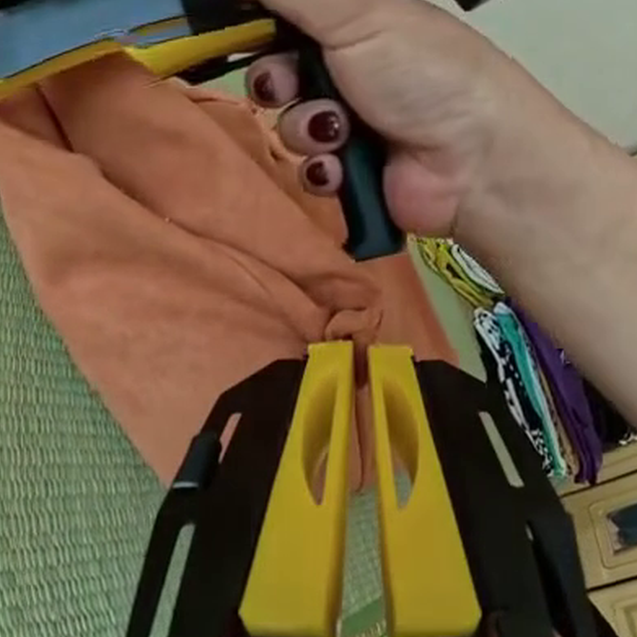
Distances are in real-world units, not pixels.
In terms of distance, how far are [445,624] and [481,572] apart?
0.036ft

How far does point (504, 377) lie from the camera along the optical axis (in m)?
0.885

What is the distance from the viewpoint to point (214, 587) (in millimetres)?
64

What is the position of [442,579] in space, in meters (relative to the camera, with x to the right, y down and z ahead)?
(0.019, 0.041, 0.063)

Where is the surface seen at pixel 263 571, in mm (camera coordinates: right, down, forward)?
(-10, 41, 67)

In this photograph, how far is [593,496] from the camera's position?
141.1 centimetres

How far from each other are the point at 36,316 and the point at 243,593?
0.696 feet

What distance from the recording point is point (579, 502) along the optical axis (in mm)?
1433

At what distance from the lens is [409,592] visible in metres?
0.062

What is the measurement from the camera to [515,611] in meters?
0.056

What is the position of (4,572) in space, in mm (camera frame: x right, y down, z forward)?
(-137, 103, 149)

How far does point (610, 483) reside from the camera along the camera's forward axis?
1392mm

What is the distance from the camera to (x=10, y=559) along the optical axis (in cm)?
15.5

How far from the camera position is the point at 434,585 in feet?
0.204
